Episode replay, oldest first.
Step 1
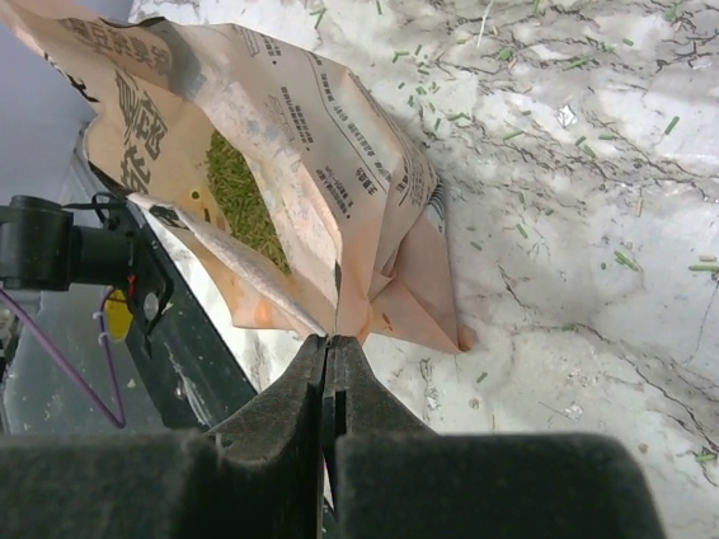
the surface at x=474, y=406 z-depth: 265 mm
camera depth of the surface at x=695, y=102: 209 mm
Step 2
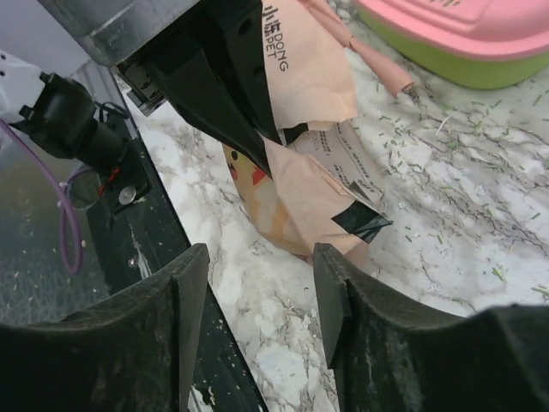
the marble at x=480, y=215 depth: 298 mm
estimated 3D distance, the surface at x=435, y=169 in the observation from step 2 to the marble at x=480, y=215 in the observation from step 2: 59 mm
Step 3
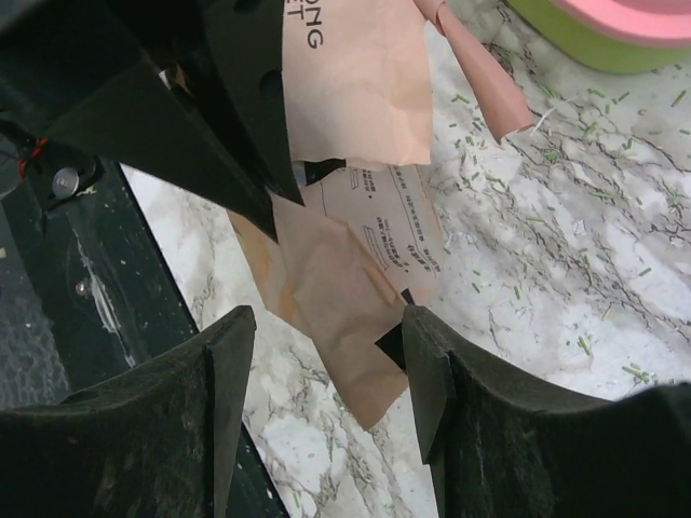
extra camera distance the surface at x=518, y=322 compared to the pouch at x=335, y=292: 136 mm
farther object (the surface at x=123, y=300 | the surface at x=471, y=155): the surface at x=123, y=300
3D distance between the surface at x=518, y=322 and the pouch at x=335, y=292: 182 mm
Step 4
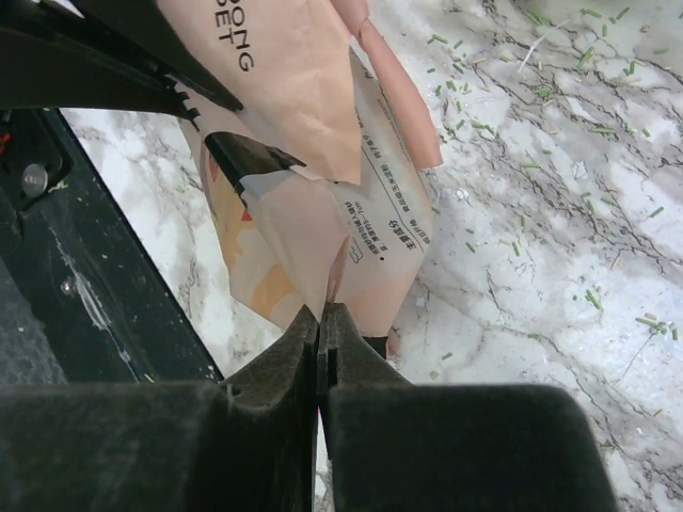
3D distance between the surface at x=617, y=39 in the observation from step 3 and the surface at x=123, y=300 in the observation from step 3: 390 mm
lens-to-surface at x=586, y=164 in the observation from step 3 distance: 282 mm
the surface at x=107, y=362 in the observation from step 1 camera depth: 593 mm
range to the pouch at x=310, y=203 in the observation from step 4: 134 mm
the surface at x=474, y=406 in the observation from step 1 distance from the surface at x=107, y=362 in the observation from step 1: 492 mm
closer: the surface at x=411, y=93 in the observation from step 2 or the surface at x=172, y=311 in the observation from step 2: the surface at x=172, y=311 in the observation from step 2
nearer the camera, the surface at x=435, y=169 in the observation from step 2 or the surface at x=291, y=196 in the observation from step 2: the surface at x=291, y=196 in the observation from step 2
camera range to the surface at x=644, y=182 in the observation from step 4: 237 mm
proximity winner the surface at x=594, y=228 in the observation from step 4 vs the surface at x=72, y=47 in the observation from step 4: the surface at x=72, y=47 in the observation from step 4
